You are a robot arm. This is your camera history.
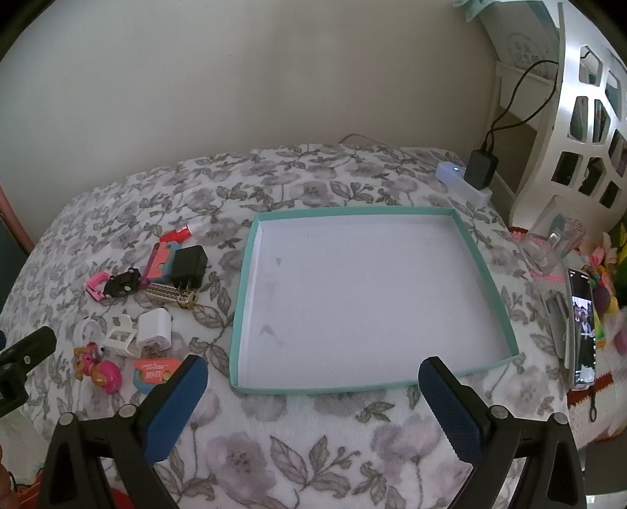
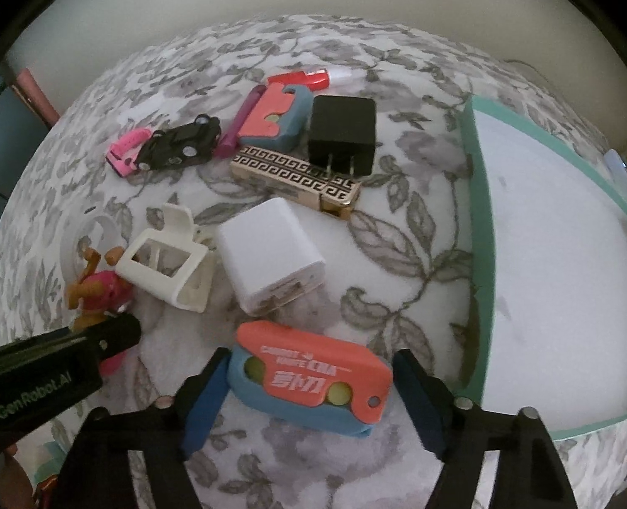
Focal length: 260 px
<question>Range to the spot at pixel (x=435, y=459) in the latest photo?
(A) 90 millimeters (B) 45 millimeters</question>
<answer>(A) 90 millimeters</answer>
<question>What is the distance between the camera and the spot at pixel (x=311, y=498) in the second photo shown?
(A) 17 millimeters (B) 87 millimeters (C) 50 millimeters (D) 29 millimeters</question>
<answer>(B) 87 millimeters</answer>
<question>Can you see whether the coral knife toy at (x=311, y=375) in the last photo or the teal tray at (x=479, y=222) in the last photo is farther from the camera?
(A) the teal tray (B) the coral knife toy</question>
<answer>(A) the teal tray</answer>
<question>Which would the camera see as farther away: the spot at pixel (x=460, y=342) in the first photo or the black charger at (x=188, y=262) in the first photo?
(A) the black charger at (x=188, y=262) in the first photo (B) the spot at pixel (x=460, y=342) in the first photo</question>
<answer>(A) the black charger at (x=188, y=262) in the first photo</answer>
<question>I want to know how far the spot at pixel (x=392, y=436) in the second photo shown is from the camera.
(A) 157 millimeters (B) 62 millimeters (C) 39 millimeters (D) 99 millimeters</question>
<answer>(D) 99 millimeters</answer>
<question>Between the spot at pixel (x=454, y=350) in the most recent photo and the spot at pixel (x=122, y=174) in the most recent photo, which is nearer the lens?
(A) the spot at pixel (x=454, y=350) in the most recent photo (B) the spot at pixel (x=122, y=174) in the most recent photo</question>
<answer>(A) the spot at pixel (x=454, y=350) in the most recent photo</answer>
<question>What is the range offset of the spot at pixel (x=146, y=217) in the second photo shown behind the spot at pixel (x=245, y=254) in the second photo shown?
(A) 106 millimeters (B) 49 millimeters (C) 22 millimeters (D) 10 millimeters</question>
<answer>(B) 49 millimeters</answer>
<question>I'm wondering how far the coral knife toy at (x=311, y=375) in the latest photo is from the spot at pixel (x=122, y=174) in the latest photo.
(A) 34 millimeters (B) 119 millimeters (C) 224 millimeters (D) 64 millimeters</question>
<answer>(C) 224 millimeters</answer>
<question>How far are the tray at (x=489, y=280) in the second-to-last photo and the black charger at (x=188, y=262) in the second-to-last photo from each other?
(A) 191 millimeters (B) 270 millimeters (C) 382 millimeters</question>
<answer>(C) 382 millimeters</answer>
